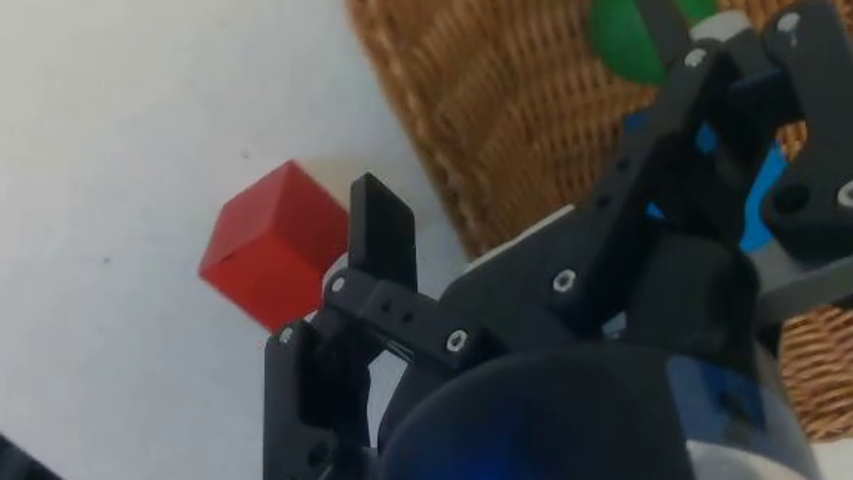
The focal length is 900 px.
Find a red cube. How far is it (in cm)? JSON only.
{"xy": [269, 242], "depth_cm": 38.8}
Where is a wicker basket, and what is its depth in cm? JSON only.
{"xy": [471, 31], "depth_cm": 34.1}
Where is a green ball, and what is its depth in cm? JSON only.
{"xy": [613, 17], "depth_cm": 32.0}
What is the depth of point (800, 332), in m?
0.429
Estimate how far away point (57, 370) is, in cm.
54.9
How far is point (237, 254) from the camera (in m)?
0.395
